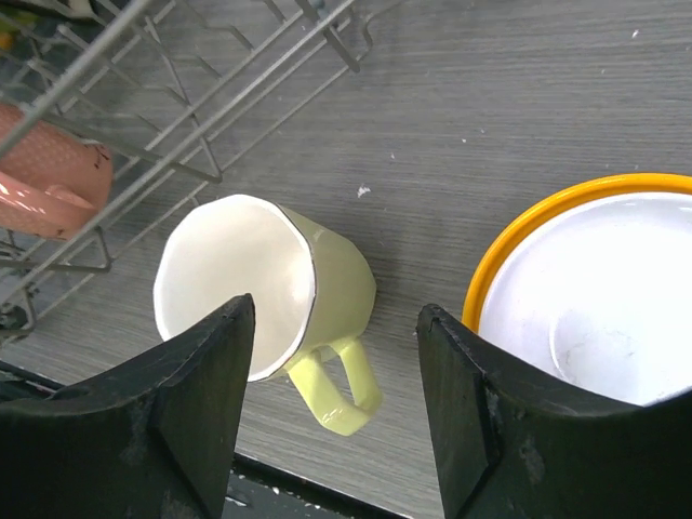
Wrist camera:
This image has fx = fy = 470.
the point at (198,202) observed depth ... 14.0 inches.
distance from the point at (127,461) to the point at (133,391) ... 0.6 inches.
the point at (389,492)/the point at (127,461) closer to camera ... The point at (127,461).
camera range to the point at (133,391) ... 3.0 inches.
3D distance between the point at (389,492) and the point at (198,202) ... 9.5 inches.
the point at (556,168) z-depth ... 10.3 inches.
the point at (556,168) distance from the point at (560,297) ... 4.5 inches.
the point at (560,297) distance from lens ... 6.8 inches.
